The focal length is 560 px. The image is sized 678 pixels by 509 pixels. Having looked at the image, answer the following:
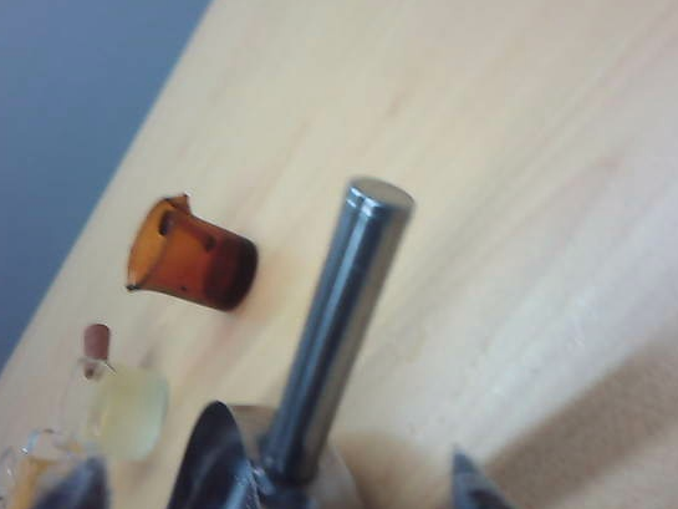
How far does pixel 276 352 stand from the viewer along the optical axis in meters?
0.30

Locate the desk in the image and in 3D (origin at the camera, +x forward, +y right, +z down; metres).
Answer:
[525,135], at (0.220, 0.072, -0.046)

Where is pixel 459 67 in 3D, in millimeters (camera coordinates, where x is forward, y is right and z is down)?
(264, 56, -87)

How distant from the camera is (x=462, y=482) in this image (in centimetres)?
19.4

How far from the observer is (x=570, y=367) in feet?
0.58

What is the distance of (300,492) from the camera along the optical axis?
183mm

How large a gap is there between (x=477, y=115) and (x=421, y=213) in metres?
0.05

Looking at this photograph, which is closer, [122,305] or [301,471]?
[301,471]

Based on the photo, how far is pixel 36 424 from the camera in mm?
627

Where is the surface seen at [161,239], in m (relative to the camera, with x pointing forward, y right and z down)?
(0.349, -0.110, -0.009)

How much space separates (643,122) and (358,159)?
0.15m

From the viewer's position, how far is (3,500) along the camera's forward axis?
0.48m

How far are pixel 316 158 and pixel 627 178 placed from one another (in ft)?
0.64

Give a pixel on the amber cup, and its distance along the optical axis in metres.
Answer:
(192,255), 0.328 metres

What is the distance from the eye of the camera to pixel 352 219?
0.475 feet

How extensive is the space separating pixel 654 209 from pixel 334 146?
0.19 metres

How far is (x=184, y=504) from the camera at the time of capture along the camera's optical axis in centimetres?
25.3

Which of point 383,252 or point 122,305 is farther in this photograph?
point 122,305

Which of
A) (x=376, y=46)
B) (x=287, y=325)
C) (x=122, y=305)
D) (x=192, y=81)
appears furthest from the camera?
(x=192, y=81)
